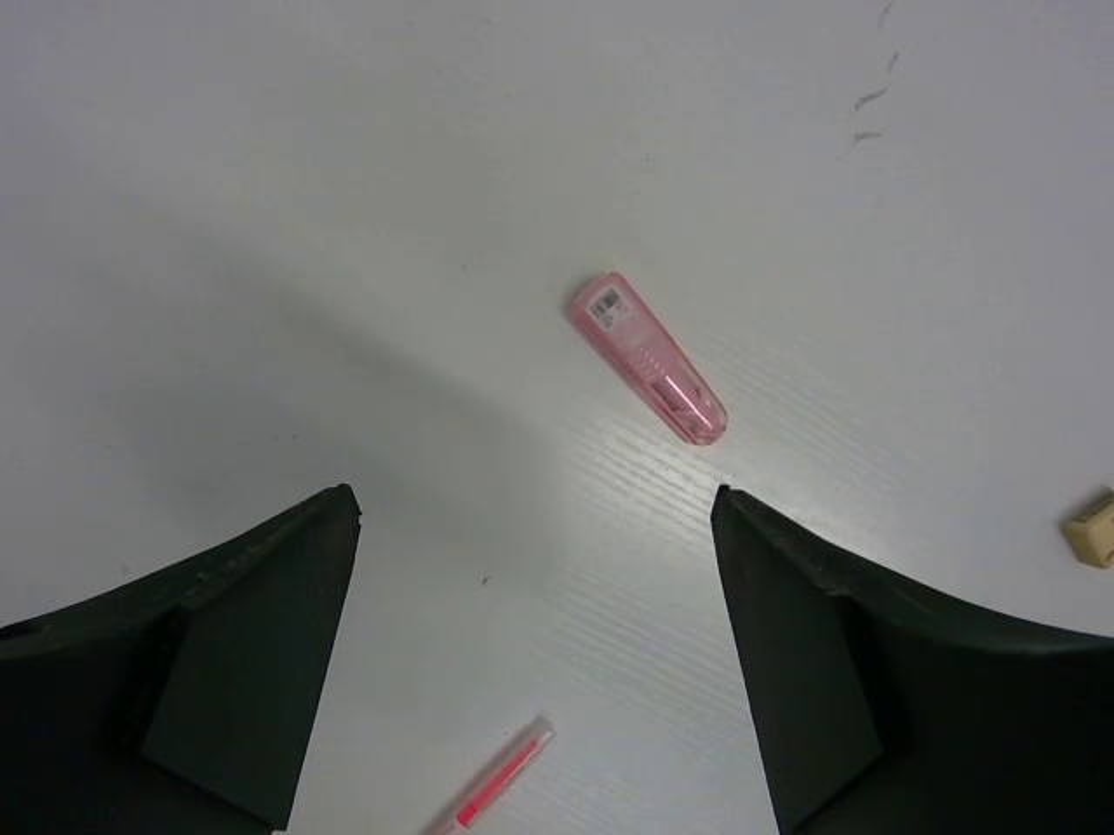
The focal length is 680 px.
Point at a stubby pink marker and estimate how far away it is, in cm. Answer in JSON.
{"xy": [610, 312], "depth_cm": 28.3}
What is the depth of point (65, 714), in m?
0.063
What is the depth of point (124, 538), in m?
0.276
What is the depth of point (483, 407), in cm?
29.0
